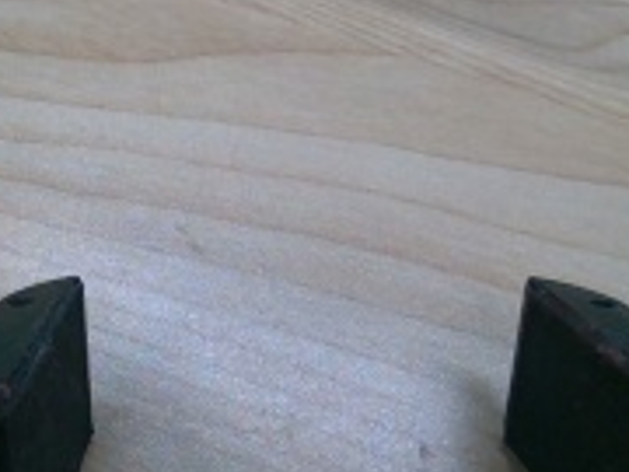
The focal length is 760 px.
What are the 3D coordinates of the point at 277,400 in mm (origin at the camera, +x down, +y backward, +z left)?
(23, -106, 5)

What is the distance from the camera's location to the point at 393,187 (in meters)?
0.129

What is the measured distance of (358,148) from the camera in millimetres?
133

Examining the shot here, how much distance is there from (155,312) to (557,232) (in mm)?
65

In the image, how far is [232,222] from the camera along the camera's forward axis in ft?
0.401

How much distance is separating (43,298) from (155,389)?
0.093 feet

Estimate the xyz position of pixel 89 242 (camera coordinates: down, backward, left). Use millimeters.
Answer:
(1, -118, 36)

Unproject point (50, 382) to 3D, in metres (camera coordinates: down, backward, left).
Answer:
(0.015, -0.074, 0.027)

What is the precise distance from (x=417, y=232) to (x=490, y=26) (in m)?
0.052

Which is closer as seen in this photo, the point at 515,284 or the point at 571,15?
the point at 515,284

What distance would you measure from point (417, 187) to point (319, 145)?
1.8 centimetres

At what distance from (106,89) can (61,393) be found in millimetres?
74

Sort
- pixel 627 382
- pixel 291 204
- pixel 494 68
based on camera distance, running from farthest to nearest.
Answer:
1. pixel 494 68
2. pixel 291 204
3. pixel 627 382

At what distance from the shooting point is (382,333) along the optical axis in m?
0.113

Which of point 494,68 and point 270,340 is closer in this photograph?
point 270,340

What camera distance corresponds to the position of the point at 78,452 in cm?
9.2

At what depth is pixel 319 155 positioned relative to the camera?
0.131 meters

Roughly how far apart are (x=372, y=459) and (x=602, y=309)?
3.7cm

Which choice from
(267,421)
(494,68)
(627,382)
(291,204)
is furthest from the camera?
(494,68)

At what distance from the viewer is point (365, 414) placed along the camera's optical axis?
106mm

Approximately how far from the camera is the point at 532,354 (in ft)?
0.286

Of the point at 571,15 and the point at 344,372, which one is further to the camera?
the point at 571,15

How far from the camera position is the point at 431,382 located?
109 mm
